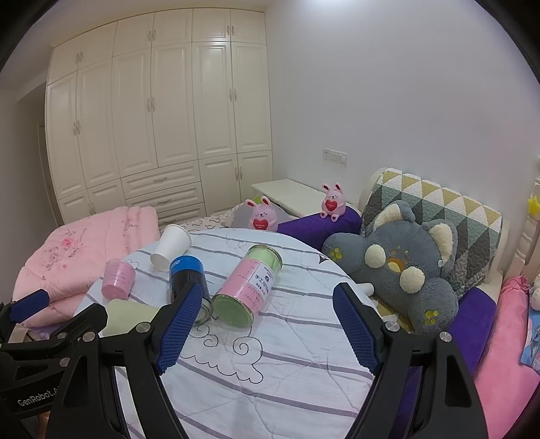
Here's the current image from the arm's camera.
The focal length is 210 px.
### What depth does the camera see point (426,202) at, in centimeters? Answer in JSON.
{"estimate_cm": 66.2}

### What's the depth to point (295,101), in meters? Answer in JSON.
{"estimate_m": 1.518}

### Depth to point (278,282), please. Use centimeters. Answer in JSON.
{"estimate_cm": 36.4}

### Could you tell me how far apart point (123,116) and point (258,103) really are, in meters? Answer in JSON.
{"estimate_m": 1.334}

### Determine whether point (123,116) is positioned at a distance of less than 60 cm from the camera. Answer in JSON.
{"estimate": false}

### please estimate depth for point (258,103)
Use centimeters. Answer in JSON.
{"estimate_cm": 183.6}

